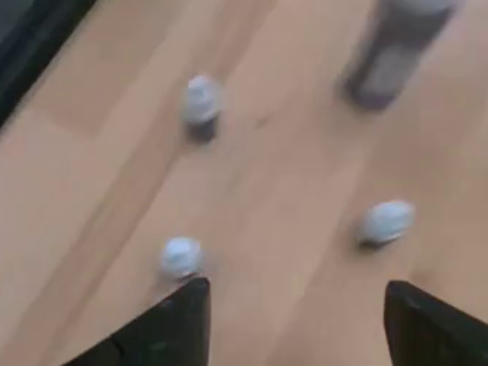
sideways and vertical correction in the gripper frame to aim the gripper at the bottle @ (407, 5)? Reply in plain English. Go 54 millimetres to the right and 76 millimetres up.
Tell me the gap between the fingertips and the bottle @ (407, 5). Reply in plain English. It's 156 millimetres.
